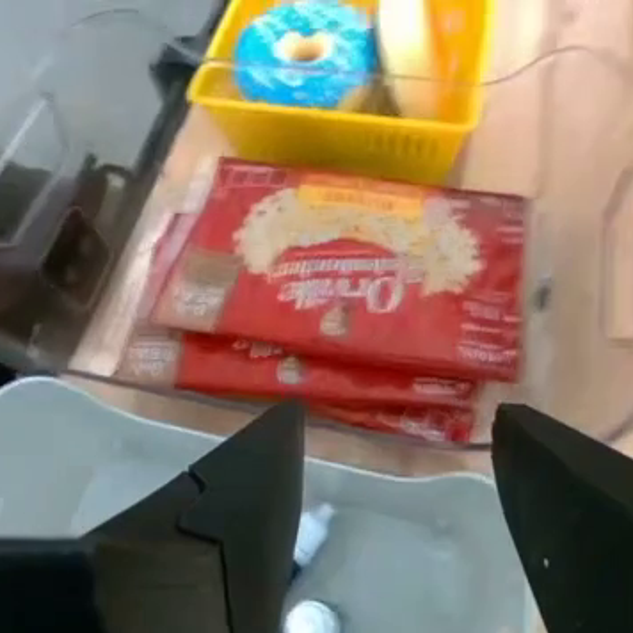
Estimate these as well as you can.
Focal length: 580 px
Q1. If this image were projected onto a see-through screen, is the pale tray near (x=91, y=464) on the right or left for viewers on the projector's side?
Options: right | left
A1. left

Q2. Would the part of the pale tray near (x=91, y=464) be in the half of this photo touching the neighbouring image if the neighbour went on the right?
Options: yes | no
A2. no

